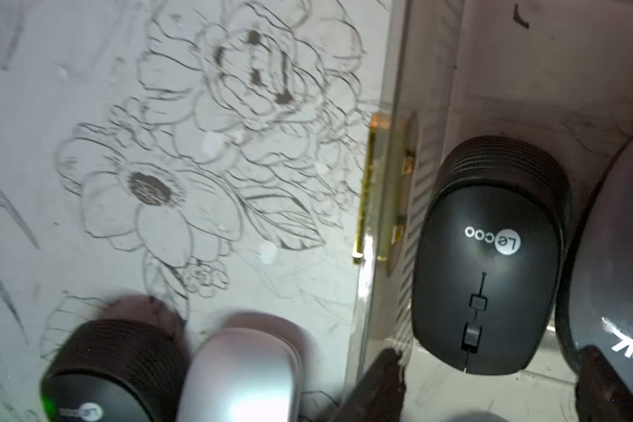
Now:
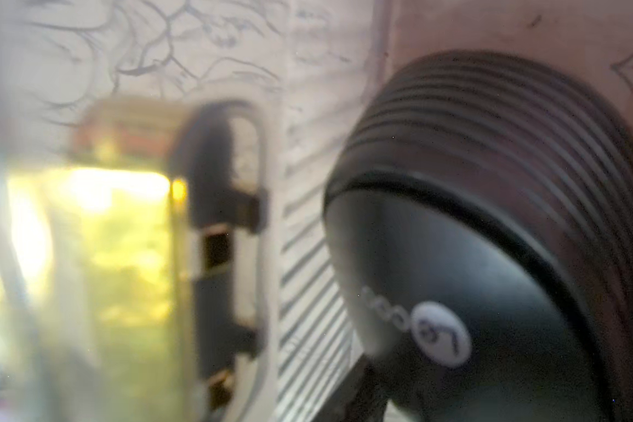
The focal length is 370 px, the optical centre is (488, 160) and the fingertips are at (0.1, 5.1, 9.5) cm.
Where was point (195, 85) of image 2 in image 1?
[355, 146]
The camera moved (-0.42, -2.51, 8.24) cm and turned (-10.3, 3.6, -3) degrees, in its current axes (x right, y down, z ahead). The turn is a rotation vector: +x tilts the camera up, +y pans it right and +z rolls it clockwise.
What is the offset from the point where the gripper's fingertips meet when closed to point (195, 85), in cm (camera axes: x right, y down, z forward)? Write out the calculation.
Same point in image 1: (355, 146)
Lens distortion: small
Corrected for the turn = (355, 146) rotated by (10.3, -3.6, 3) degrees = (327, 69)
Parallax in x = 327 − 195 = 132 px
Pixels from centre = 327 − 488 = -161 px
Depth = (focal length × move right − pixels from centre × move ahead) / parallax = (370 × (-0.42) − (-161) × 8.24) / 132 = (-155.4 − (-1326.64)) / 132 = 1171.24 / 132 = 8.9 cm
Right of the camera = (x − centre x) × depth / focal length = (195 − 488) × 8.9 / 370 = -7.0 cm
Down from the camera = (y − centre y) × depth / focal length = (85 − 160) × 8.9 / 370 = -1.8 cm
From the fingertips = (right, down, depth) − fingertips = (-7.0, -1.8, 8.9) − (0.1, 5.1, 9.5) = (-7.1, -6.9, -0.6) cm
Is that point where the fingertips would close? no
